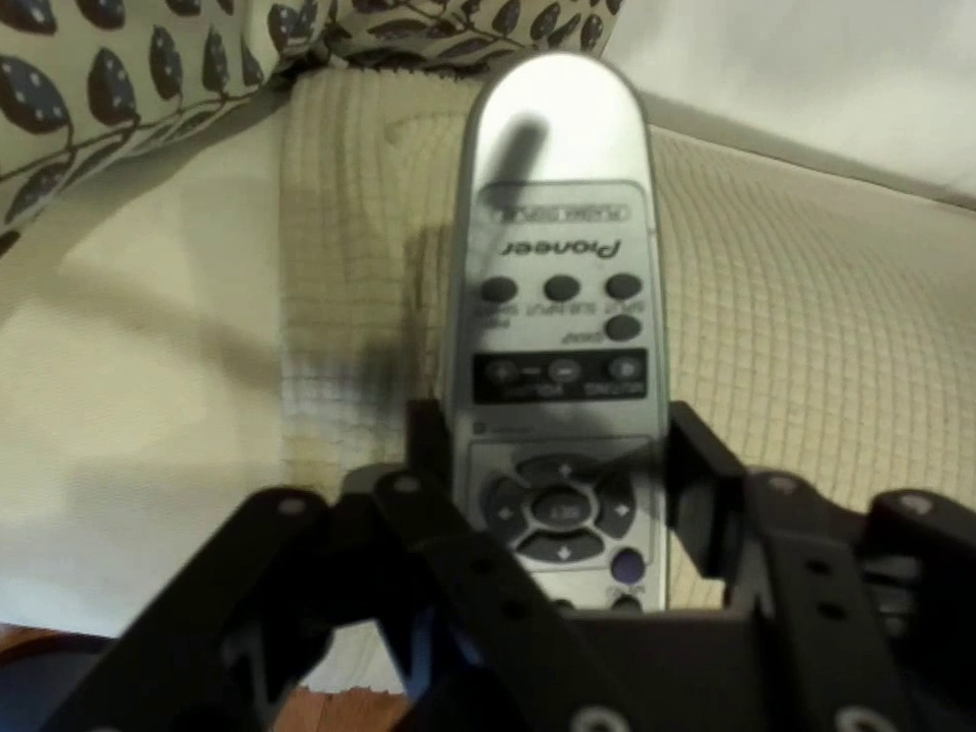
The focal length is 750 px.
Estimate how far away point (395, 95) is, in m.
0.272
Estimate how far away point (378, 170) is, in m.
0.230
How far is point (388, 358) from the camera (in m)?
0.201
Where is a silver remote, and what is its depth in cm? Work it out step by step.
Location: (562, 326)
Endpoints: (450, 332), (665, 333)
Size in the image = √((665 − 450)² + (333 − 332)²) = 215 px
Real size ≈ 4.3 cm
Depth = focal length × real size / size in the image = 750 × 4.3 / 215 = 15.0 cm
